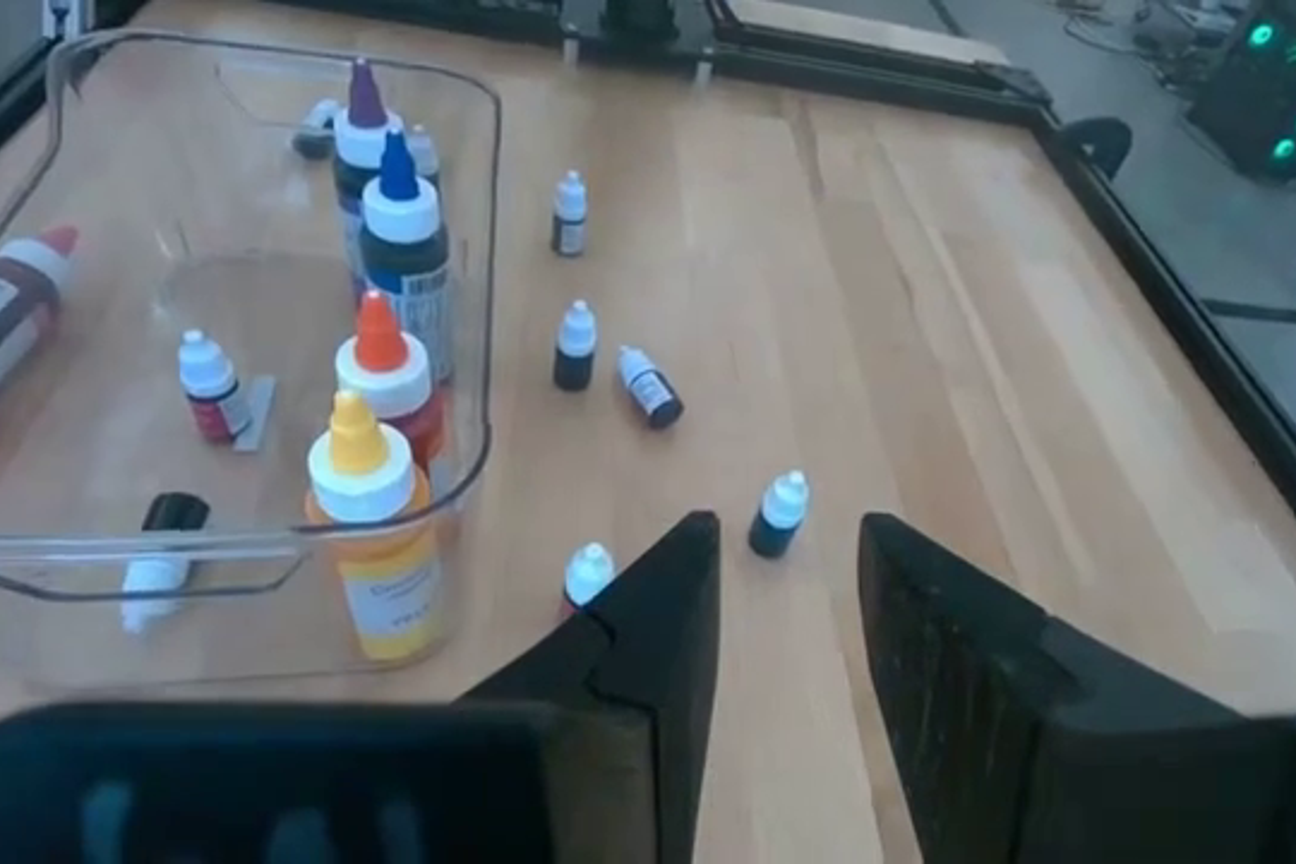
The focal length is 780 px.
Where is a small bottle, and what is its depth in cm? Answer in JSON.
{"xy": [207, 375], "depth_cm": 29.8}
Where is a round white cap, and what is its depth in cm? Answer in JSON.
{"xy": [591, 565], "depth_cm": 27.7}
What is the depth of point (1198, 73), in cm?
356.0
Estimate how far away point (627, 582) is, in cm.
8.1
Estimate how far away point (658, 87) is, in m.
0.621
